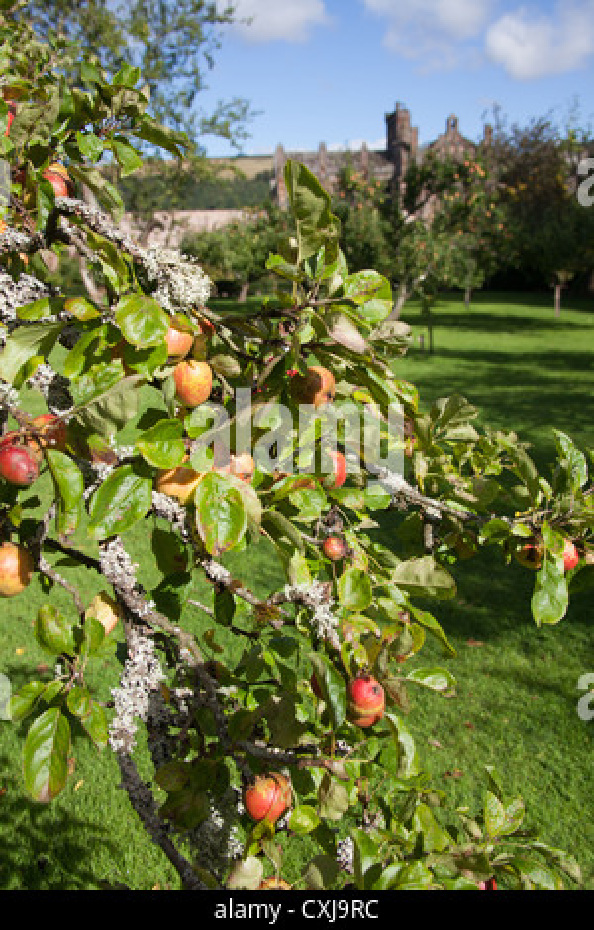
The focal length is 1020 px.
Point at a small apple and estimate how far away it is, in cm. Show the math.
Position in the image: (365, 701)
Edges: (365, 675), (367, 727)
Size in the image = √((367 - 365)² + (727 - 675)²) = 52 px
Actual size ≈ 4.9 cm
Depth = focal length · actual size / size in the image = 1020 · 4.9 / 52 = 96.1 cm
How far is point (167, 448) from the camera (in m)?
0.894
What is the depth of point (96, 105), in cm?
104.1
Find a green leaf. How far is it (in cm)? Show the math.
Position in the image: (311, 214)
Edges: (294, 161), (327, 262)
Size in the image = √((327 - 294)² + (262 - 161)²) = 106 px
Actual size ≈ 9.2 cm
Depth = focal length · actual size / size in the image = 1020 · 9.2 / 106 = 88.5 cm
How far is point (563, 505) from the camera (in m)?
1.190
